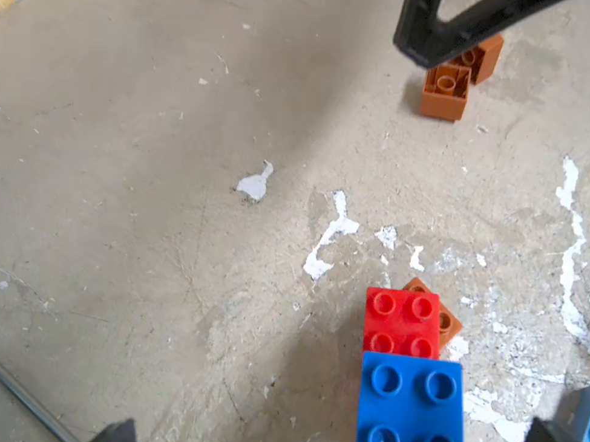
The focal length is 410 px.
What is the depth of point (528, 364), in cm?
22.1
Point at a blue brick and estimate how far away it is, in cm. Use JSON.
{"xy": [410, 430], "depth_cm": 11.8}
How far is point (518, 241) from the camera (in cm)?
25.7
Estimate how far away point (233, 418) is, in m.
0.212
